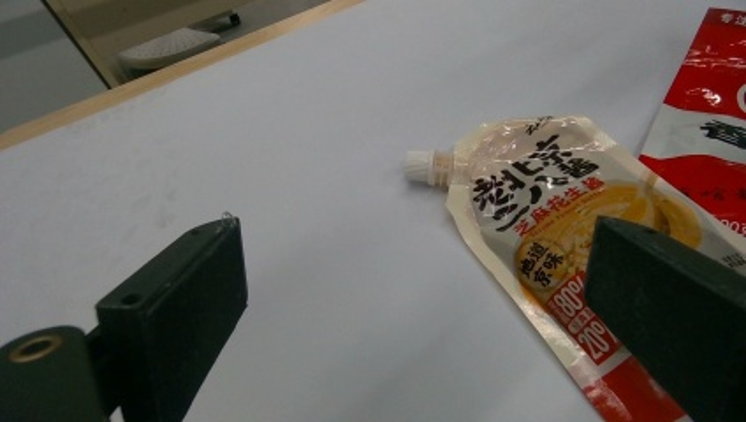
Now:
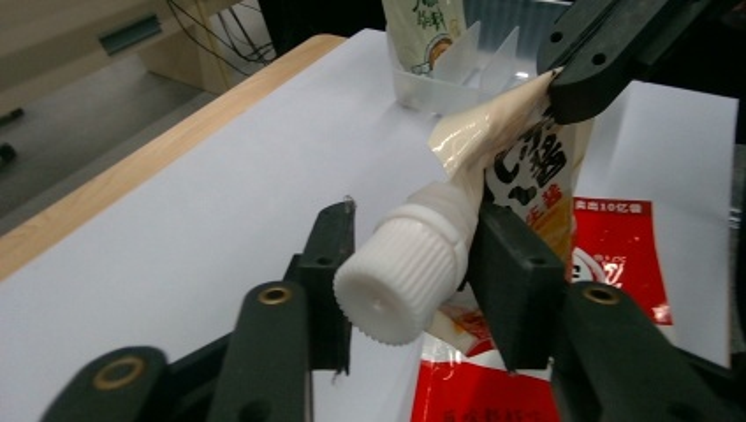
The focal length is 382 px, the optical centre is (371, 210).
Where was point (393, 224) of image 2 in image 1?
moved
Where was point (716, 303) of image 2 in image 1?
out of view
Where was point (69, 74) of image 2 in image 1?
out of view
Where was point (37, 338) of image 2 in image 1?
[266, 85]
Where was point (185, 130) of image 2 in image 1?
out of view
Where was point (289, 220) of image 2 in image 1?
[495, 40]
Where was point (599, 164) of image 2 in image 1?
out of view
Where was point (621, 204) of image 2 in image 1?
out of view
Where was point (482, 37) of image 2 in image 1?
out of view
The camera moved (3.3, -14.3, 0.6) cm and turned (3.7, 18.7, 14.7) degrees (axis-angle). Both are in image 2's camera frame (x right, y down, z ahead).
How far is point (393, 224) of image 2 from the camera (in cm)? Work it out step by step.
Same point in image 1: it moved, so can't triangulate
Estimated depth ≈ 7.6 cm
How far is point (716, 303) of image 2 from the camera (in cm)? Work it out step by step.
Same point in image 1: out of view, so can't triangulate
Estimated depth ≈ 26.5 cm
